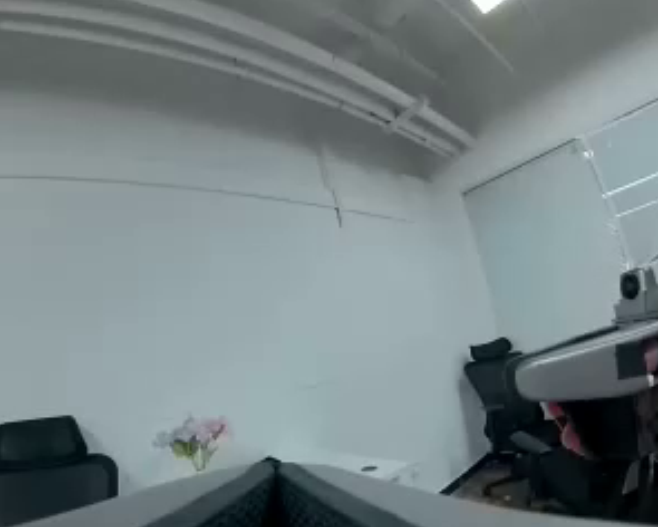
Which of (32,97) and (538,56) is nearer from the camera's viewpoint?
(32,97)

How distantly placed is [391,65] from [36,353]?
3.200 m

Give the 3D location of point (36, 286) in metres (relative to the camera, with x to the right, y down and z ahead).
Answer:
(-1.112, 0.066, 1.004)

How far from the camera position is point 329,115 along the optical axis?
2552 millimetres

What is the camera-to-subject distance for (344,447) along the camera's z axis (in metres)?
1.657

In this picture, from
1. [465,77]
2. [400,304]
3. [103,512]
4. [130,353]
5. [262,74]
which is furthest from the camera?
[465,77]

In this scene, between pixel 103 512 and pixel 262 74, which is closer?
pixel 103 512

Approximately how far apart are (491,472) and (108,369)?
280.8 centimetres

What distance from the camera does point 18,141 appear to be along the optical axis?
1.104 m

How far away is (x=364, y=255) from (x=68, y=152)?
5.828 ft

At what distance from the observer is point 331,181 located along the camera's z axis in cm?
227.4

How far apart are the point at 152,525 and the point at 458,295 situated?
9.849ft

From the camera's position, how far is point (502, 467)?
2.358 meters

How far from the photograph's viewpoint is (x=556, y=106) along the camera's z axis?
2.372 m

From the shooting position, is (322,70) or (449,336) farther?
(449,336)

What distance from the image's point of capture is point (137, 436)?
3.509 feet

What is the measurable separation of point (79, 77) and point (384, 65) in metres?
2.347

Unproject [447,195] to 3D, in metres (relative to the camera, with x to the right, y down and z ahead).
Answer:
(1.065, -0.617, 3.011)

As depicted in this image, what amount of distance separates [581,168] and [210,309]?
8.831ft

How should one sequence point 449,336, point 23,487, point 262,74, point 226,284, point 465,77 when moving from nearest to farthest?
point 23,487, point 226,284, point 262,74, point 449,336, point 465,77

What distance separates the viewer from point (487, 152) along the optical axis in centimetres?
277.5

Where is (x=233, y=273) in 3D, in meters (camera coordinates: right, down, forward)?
(-0.461, 0.045, 1.579)

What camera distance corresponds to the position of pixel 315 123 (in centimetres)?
240.8
